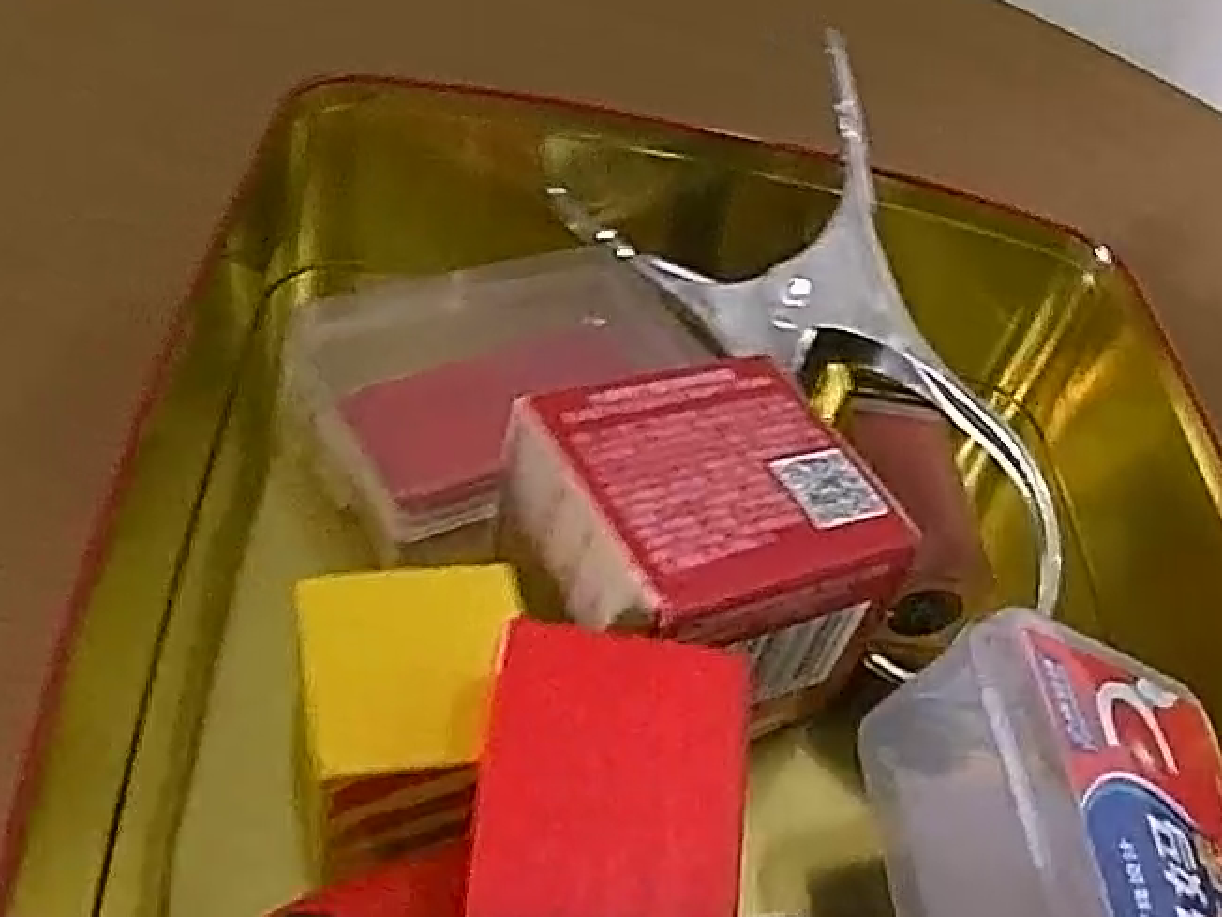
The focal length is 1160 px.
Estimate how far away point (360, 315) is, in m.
0.205
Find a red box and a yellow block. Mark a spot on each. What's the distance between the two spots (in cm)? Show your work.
Red box: at (715, 507), depth: about 15.8 cm
Yellow block: at (402, 681), depth: about 15.2 cm
Gap across the image: about 4.9 cm
Depth gap = 15.8 - 15.2 = 0.6 cm
Distance = sqrt(gap across the image^2 + depth gap^2) = sqrt(4.9^2 + 0.6^2) = 4.9 cm
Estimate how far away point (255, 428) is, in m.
0.206
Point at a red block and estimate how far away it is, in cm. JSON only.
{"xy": [606, 895], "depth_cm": 12.0}
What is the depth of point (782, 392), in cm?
17.5
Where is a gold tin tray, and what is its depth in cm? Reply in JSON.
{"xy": [169, 691], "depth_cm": 17.5}
